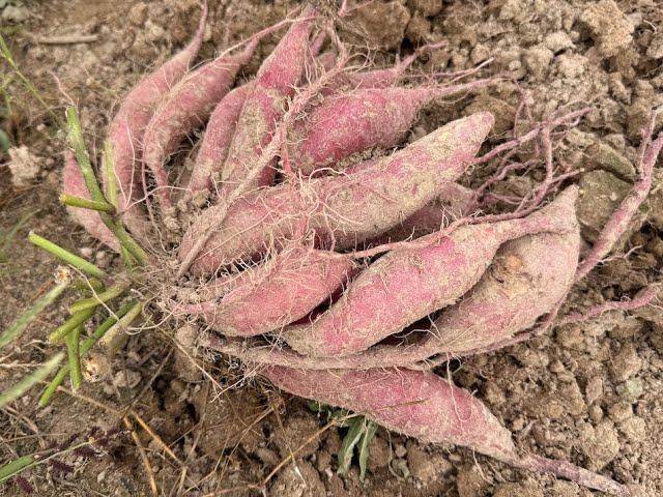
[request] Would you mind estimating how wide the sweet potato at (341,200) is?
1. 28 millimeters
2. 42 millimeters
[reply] 2
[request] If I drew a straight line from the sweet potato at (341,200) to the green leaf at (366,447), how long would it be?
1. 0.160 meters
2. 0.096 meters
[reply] 1
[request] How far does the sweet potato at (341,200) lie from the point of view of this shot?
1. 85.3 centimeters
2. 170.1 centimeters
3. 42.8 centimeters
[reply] 3
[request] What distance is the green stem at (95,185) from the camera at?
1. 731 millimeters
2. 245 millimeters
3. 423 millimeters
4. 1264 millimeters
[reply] 3
